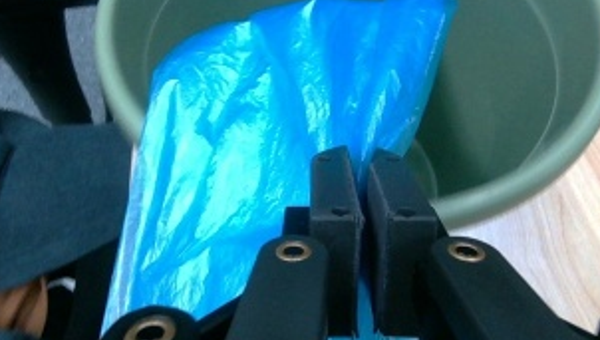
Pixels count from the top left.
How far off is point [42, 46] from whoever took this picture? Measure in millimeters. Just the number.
475

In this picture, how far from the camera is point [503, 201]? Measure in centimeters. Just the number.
13.5

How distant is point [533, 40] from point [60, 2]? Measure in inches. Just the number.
15.1

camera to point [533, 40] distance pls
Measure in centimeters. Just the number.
21.3

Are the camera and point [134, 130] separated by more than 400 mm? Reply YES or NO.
NO

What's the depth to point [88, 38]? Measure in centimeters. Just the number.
135.7

